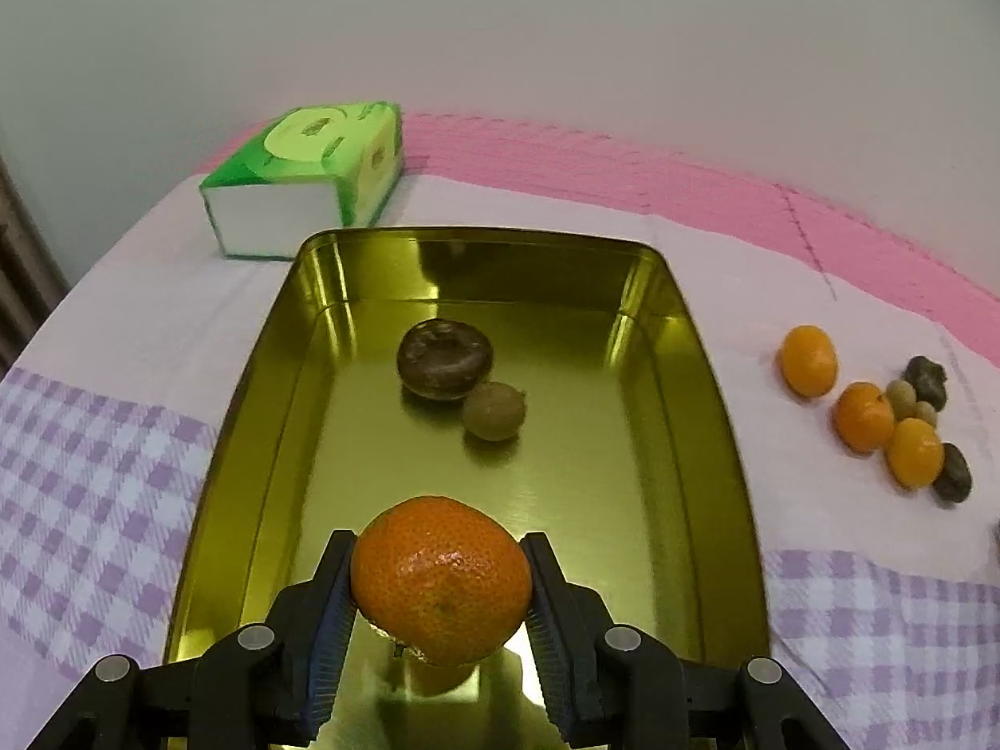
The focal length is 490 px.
> Would a robot be mistaken if it reported that the green tissue pack at (308, 176) appears right of the small greenish-brown fruit at (495, 409) in the camera image?
yes
> If a fog effect that thickens with distance were added to this image, which of the green tissue pack at (308, 176) or the tangerine at (441, 579) would look more washed out?
the green tissue pack
> After applying np.flipud to the image, which would appear lower, the small greenish-brown fruit at (495, 409) or the tangerine at (441, 579)?
the small greenish-brown fruit
> If the small greenish-brown fruit at (495, 409) were shoved sideways into the green tissue pack at (308, 176), which side of the small greenish-brown fruit at (495, 409) would take the hit, right or left, as the camera sees it?
left
> Rotating the picture 90 degrees counterclockwise, which would sit farther left, the green tissue pack at (308, 176) or the tangerine at (441, 579)?
the green tissue pack
